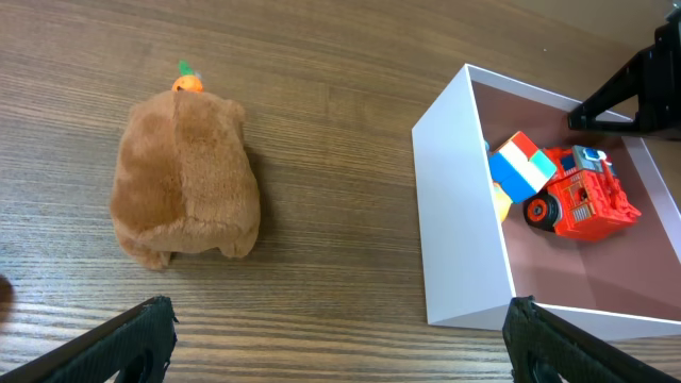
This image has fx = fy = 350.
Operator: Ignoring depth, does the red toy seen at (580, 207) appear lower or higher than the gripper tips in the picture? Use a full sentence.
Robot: The red toy seen at (580, 207) is higher in the picture.
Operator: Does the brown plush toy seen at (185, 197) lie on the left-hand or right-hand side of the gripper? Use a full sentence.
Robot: The brown plush toy seen at (185, 197) lies to the gripper's left.
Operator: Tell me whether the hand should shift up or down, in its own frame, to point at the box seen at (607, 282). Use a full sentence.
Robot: In the gripper frame, pointing straight at the box seen at (607, 282) requires the gripper to move down.
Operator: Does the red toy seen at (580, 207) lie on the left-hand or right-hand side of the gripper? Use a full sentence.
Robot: With respect to the fingers, the red toy seen at (580, 207) is located on the right.
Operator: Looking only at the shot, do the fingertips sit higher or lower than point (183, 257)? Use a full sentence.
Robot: The fingertips are lower in the shot.
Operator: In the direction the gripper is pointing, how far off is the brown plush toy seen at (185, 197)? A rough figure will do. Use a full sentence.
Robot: Ignoring sideways offset, the brown plush toy seen at (185, 197) is ahead of the fingertips along the gripper's axis by 3in.
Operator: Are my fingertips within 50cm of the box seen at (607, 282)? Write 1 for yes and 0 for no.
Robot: 1
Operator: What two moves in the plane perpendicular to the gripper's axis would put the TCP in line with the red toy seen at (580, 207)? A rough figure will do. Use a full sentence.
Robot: The alignment correction needed for the red toy seen at (580, 207) in the gripper frame is 8in to the right and 3in down.
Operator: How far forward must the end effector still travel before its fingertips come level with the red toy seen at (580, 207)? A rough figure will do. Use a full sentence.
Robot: The axial distance from the jaws to the red toy seen at (580, 207) is 7in.
